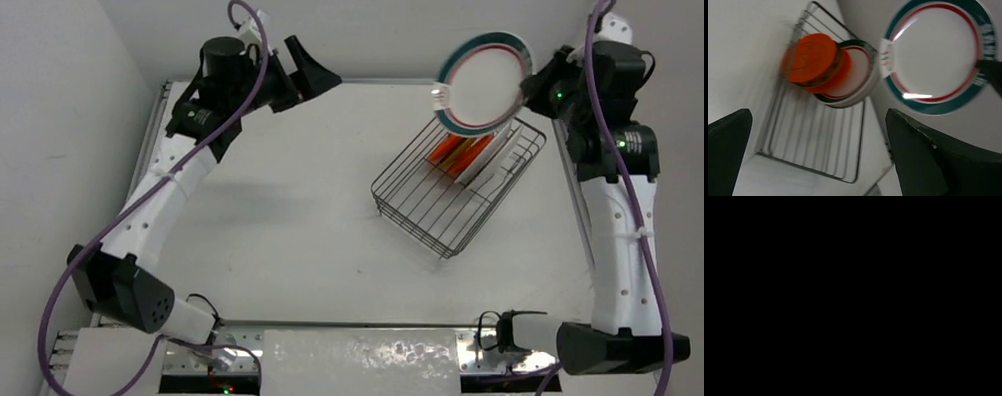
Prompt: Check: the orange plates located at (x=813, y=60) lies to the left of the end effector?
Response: Yes

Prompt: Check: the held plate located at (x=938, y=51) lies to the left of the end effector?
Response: No

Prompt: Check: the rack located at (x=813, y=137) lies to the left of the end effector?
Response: Yes

